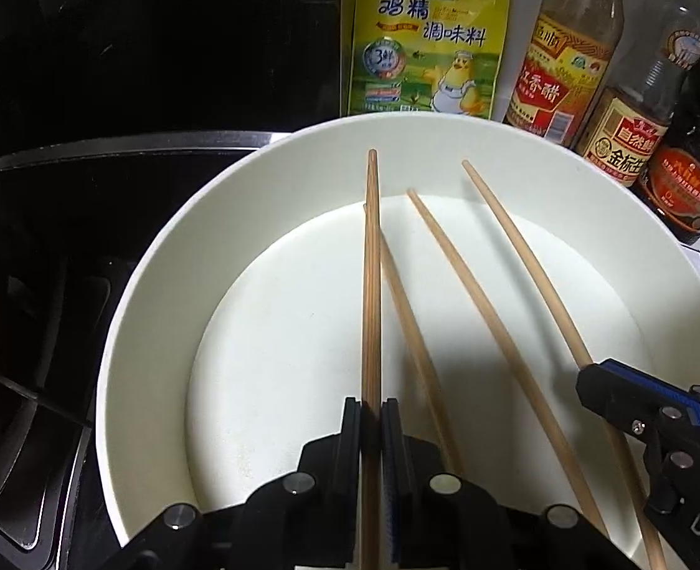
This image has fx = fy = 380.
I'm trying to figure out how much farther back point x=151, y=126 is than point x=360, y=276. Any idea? 10.5 centimeters
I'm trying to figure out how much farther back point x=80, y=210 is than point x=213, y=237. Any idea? 10.4 centimeters
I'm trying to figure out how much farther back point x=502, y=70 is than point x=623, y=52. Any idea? 7.4 centimeters
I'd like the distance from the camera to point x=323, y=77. 25.6 centimeters
